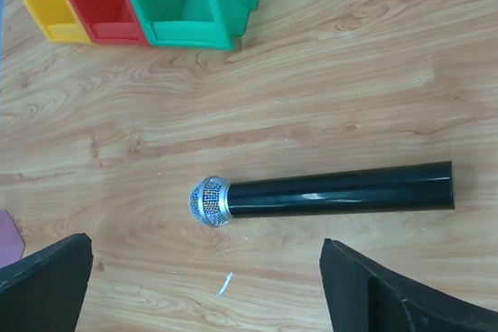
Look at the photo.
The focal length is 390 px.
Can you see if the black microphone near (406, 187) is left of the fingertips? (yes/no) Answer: No
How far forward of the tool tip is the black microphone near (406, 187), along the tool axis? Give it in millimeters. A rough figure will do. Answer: About 105 mm
